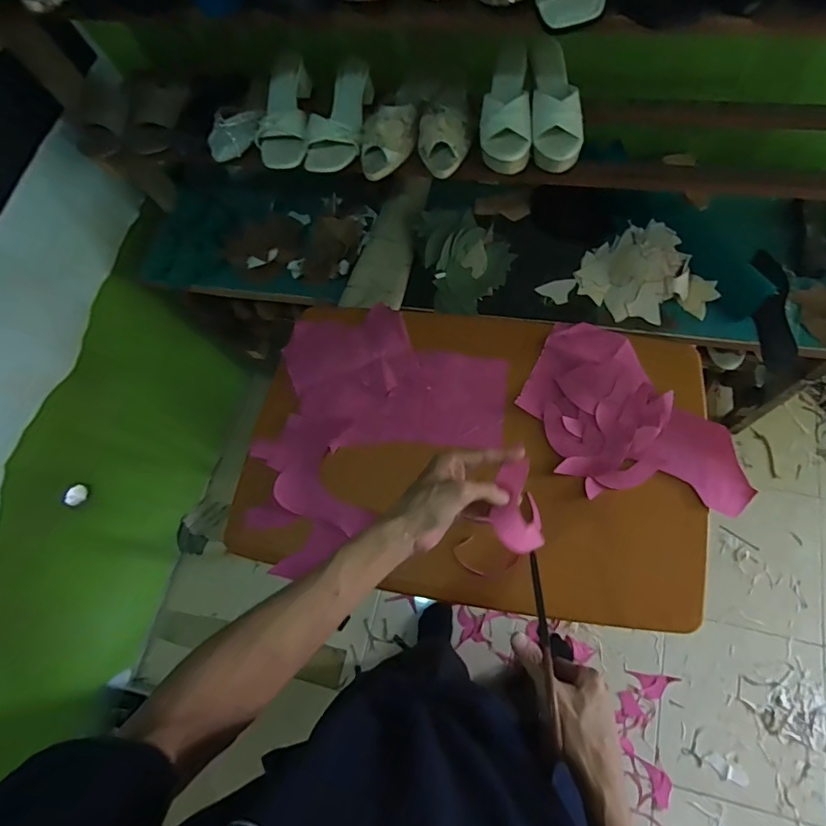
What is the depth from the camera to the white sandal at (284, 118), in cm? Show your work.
Opposite edges: (289, 53), (278, 170)
Physical span across the view ≈ 21.2 cm
Apparent span = √((289 - 278)² + (170 - 53)²) = 118 px
Focal length ≈ 470 px
Depth = focal length × physical span / apparent span = 470 × 21.2 / 118 = 84.4 cm
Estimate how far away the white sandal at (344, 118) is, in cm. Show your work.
Opposite edges: (353, 59), (324, 174)
Physical span across the view ≈ 20.9 cm
Apparent span = √((353 - 324)² + (174 - 59)²) = 119 px
Depth = focal length × physical span / apparent span = 470 × 20.9 / 119 = 82.5 cm
